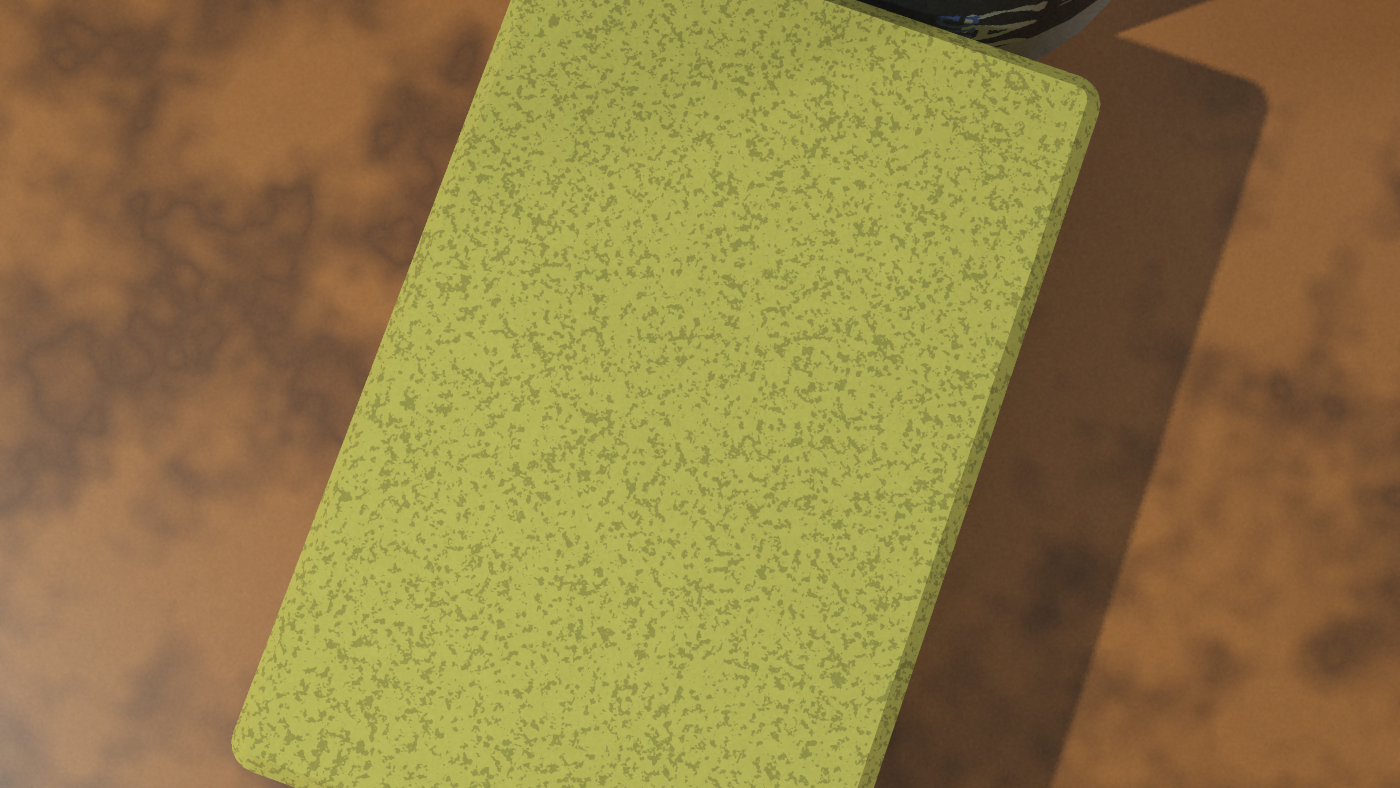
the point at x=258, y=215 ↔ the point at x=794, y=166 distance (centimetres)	8.3
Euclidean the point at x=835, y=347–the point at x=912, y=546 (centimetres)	2.5
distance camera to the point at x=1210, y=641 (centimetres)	26.3
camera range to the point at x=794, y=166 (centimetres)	23.1
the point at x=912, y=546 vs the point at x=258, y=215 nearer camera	point at x=912, y=546
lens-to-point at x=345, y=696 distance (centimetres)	22.3
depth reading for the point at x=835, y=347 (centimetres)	22.8
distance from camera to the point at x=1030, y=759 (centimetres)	26.1
